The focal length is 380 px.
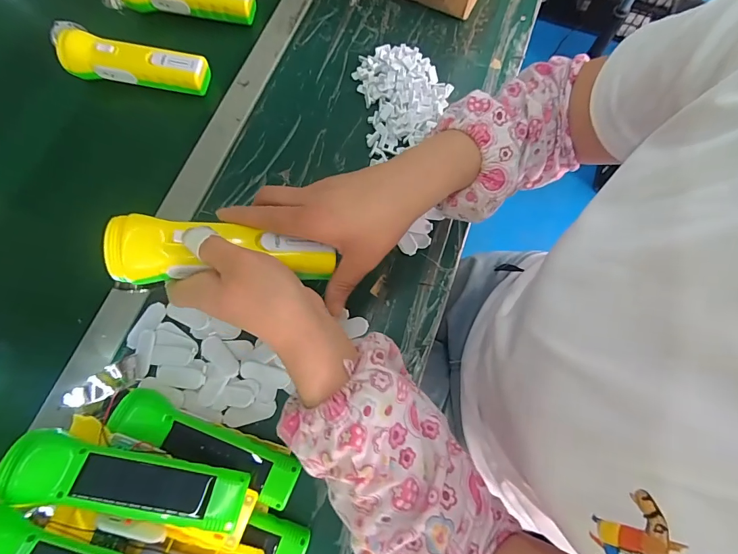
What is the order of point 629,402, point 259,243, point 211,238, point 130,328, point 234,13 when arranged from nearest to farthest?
point 629,402 < point 211,238 < point 259,243 < point 130,328 < point 234,13

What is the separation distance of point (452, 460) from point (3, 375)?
0.461 metres

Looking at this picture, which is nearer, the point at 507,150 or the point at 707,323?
the point at 707,323

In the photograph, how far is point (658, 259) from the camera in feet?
0.676

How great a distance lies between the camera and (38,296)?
430 millimetres

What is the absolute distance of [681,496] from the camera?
0.166m

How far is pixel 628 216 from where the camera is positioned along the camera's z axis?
237 millimetres

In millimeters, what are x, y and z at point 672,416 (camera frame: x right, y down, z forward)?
(144, 66, 179)

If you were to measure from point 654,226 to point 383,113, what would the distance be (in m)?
0.332

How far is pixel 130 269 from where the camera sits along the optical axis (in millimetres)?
275

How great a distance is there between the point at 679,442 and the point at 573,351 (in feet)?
0.243

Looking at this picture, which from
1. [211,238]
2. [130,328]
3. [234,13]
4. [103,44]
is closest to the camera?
[211,238]

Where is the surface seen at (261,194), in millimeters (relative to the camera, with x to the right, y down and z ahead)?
(-87, -67, 306)

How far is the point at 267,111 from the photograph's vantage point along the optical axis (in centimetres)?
46.8

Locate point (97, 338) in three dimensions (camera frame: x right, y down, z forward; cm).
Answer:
(-27.6, 6.3, 38.4)

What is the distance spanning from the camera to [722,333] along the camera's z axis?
0.171 meters

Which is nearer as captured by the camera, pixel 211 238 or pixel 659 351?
pixel 659 351

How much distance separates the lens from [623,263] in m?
0.224

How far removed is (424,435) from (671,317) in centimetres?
17.1

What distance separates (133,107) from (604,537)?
647 mm

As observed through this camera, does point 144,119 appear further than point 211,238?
Yes

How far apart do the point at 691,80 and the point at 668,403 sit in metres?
0.186

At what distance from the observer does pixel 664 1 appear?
4.272ft
